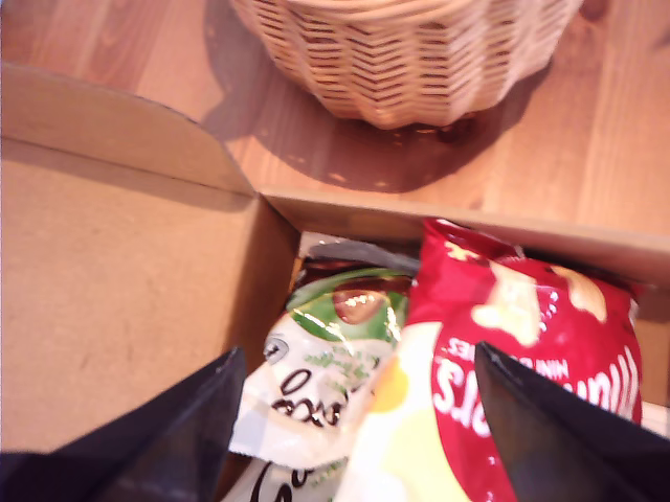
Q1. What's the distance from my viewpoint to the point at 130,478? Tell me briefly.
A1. About 7.8 cm from the camera.

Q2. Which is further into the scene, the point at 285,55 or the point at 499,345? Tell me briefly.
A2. That would be the point at 285,55.

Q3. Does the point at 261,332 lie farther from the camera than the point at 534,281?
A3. Yes

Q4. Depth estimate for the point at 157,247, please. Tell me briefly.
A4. Approximately 20.5 cm.

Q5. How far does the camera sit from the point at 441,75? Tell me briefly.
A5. Depth: 20.3 cm.

